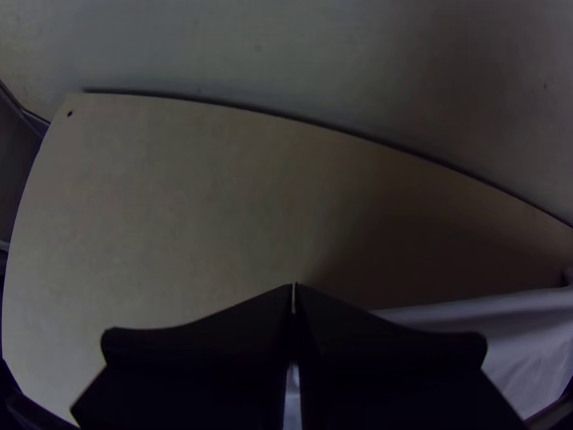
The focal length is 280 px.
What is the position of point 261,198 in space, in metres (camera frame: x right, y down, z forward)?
(-0.021, -0.014, 0.229)

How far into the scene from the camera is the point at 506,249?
0.262 meters

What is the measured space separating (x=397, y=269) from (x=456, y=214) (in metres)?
0.104

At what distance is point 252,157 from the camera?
0.239 metres

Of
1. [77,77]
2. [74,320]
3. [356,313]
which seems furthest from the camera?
[77,77]

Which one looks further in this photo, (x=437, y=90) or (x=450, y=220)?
(x=450, y=220)

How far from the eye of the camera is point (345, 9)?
0.144m

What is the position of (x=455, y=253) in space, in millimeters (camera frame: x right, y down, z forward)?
(174, 40, 245)

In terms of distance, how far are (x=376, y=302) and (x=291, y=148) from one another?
15.6 cm

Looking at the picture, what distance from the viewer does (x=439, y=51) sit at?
0.507ft

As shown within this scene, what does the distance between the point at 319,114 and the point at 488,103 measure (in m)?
0.167

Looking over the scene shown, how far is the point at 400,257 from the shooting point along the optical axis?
23.2cm

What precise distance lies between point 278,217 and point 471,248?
211 mm

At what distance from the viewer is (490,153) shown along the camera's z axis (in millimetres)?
242

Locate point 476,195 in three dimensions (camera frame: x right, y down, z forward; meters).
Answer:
(0.227, -0.024, 0.274)

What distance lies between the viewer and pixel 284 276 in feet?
0.691

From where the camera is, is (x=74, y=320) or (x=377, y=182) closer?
(x=74, y=320)

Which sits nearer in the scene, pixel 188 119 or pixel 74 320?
pixel 74 320

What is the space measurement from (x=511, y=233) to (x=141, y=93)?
48.3 cm

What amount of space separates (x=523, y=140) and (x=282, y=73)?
0.256 meters

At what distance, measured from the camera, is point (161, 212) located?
0.212 meters

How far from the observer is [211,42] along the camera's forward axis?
0.616ft

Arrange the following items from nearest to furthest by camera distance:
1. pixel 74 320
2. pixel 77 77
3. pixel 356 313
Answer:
1. pixel 356 313
2. pixel 74 320
3. pixel 77 77
